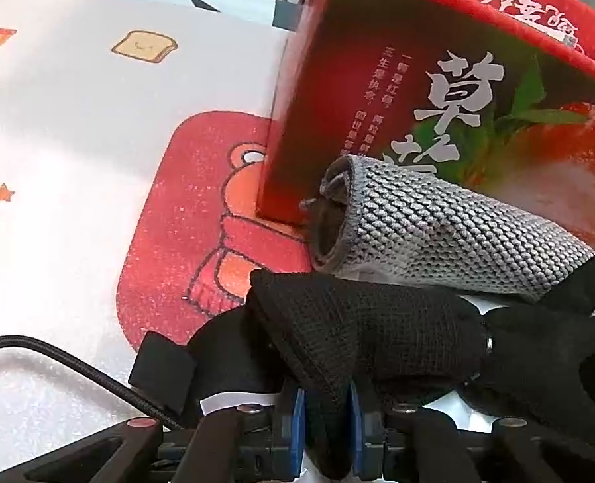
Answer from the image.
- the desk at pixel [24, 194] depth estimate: 207 mm.
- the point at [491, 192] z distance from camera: 213 mm.
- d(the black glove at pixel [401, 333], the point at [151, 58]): 261 mm.
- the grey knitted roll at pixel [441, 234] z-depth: 188 mm.
